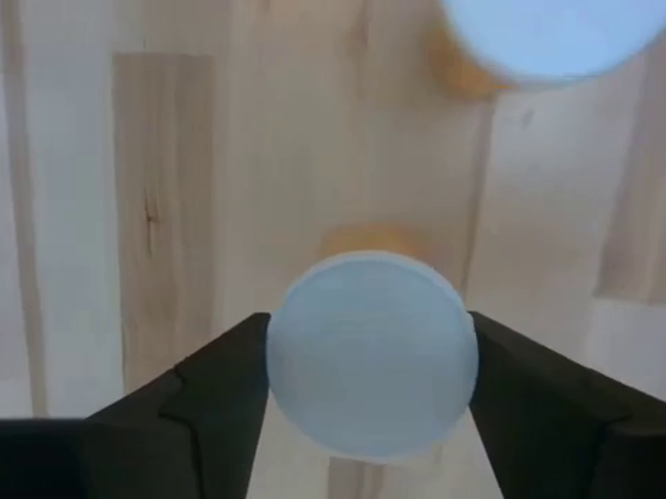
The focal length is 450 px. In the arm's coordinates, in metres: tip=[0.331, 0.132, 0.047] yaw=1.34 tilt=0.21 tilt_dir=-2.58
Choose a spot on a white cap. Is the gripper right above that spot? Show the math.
White cap: at (371, 327)
Spot straight below the gripper: (366, 328)
Gap right in the picture ≈ 0.002 m
Gap up in the picture ≈ 0.007 m
Picture right, in the arm's axes = (cos(yaw), sin(yaw)) = (cos(1.34), sin(1.34)) = (0.229, 0.973)
Picture up, in the arm's axes = (-sin(yaw), cos(yaw)) = (-0.973, 0.229)
Move = gap right × picture right + gap up × picture up = 0.002 × (0.229, 0.973) + 0.007 × (-0.973, 0.229) = (-0.006, 0.004) m
New position = tip + move = (0.331, 0.132) + (-0.006, 0.004) = (0.325, 0.136) m
Distance to move = √((-0.006)² + 0.004²) = 0.007 m
Lined up (within 0.02 m)? 0.007 < 0.02, so yes
